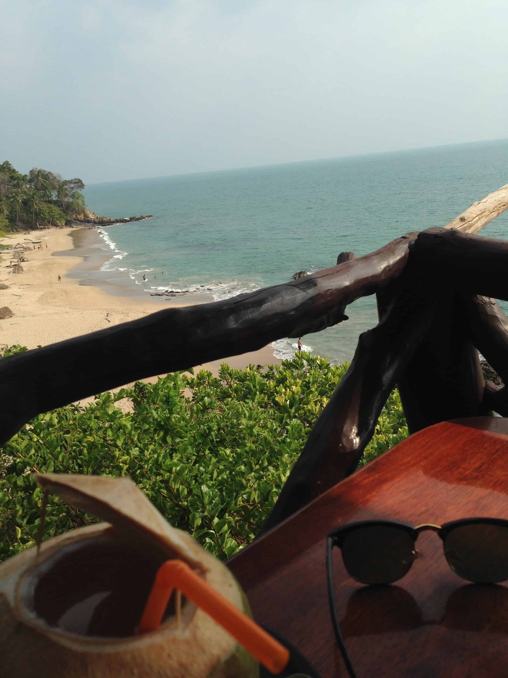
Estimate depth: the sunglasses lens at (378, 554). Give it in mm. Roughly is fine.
Seen from the camera, the sunglasses lens at (378, 554) lies at a depth of 501 mm.
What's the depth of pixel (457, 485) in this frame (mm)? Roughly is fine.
The camera is separated from pixel (457, 485) by 599 mm.
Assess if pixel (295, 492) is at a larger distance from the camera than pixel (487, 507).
Yes.
